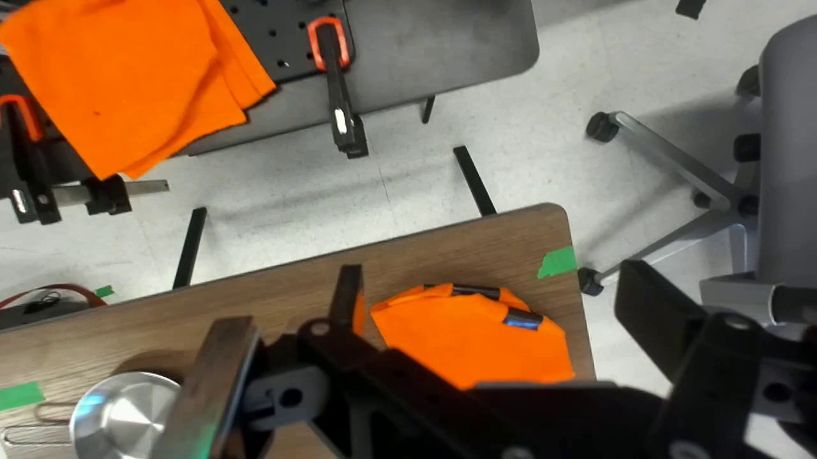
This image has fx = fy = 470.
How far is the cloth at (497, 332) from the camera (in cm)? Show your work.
Actual size ≈ 18.4 cm
Endpoints: (384, 341), (562, 328)
Size in pixels = sqrt((562 - 384)^2 + (341 - 328)^2) = 178 px
Distance = focal length * actual size / size in pixels = 470 * 18.4 / 178 = 48.6 cm
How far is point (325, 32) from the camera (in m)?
0.39
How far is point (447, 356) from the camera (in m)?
0.49
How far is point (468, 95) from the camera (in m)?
1.18
